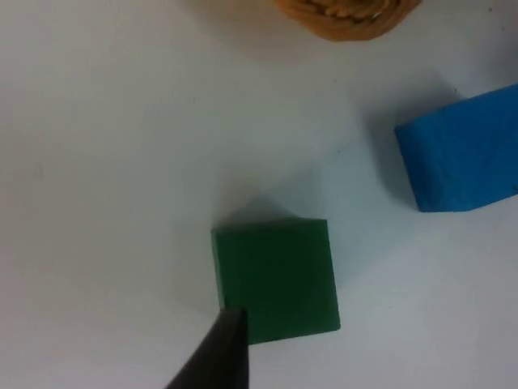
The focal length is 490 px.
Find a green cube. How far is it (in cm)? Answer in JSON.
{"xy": [275, 275], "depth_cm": 21.5}
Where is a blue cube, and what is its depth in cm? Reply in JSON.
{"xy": [460, 150], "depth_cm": 23.0}
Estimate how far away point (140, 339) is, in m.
0.254
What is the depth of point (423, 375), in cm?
27.3
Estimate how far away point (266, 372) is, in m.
0.262
